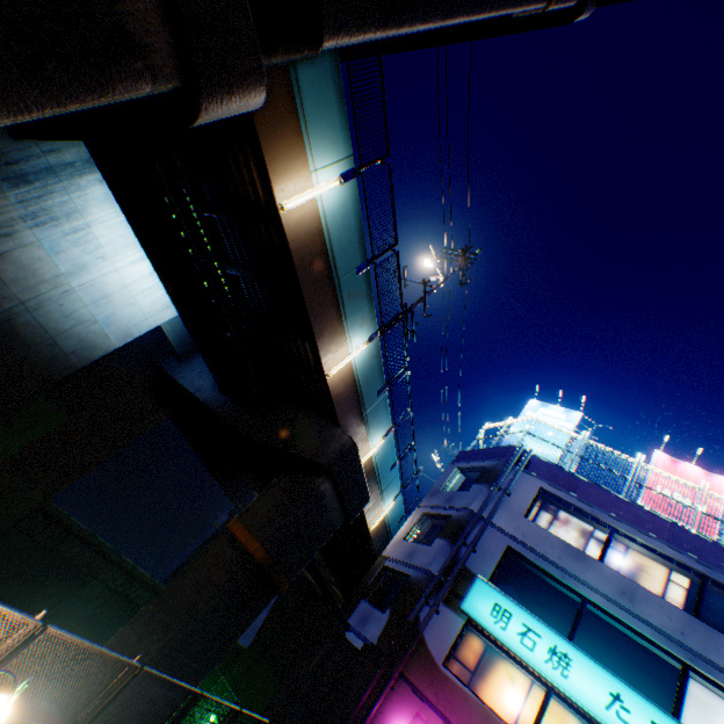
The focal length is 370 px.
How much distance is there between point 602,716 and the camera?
10.4 m

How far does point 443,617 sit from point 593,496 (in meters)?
7.72

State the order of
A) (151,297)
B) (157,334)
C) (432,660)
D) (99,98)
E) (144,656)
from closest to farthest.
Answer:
(99,98) → (144,656) → (432,660) → (151,297) → (157,334)

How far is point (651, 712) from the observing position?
1031 centimetres

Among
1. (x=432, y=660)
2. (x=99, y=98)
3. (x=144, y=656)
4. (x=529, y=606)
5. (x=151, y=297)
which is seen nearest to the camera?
(x=99, y=98)

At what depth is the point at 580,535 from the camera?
47.9ft

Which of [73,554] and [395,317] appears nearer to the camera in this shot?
[395,317]

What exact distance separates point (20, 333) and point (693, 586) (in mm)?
24523

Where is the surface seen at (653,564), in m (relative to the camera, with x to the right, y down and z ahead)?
(10.54, 7.30, 13.53)

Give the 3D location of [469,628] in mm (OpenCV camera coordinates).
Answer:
(3698, 9166, 12886)

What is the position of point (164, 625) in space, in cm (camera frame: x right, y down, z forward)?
(-513, 684, 965)

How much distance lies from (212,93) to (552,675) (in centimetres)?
1658

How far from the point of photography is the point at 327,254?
9709 millimetres

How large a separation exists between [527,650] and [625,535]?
576 centimetres

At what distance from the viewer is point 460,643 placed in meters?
12.6

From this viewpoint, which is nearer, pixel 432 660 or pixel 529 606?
pixel 432 660

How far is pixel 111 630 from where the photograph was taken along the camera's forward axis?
2219 centimetres

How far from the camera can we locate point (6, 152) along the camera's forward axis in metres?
10.8

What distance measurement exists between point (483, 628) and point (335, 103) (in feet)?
51.5

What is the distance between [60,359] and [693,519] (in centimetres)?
2429

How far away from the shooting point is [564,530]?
14.8 m

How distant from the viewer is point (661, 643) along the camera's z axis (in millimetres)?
11424
